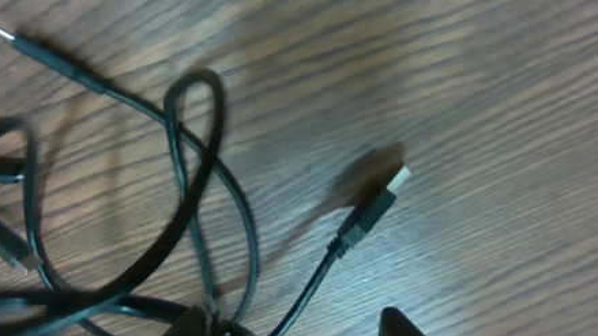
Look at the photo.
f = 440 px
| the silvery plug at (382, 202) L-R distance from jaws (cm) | 3.3 right |
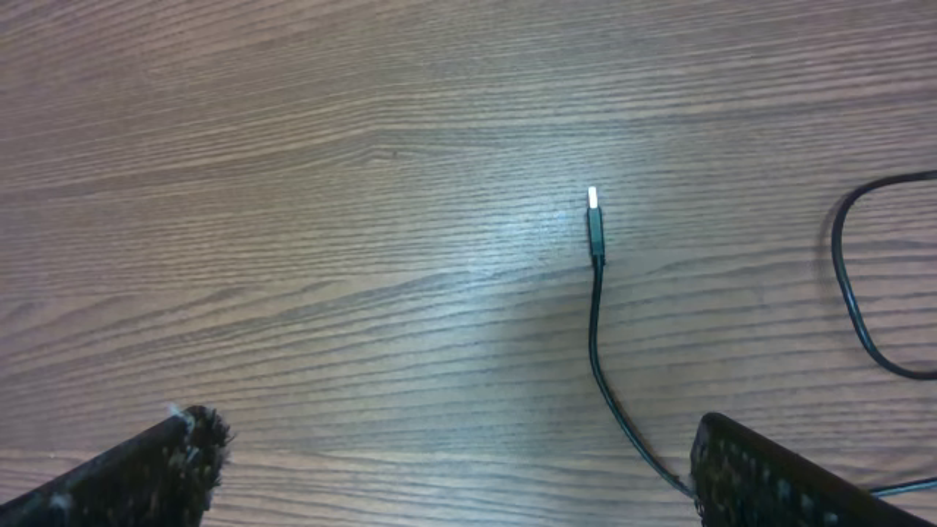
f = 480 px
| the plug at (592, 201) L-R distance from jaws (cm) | 7.8 right |
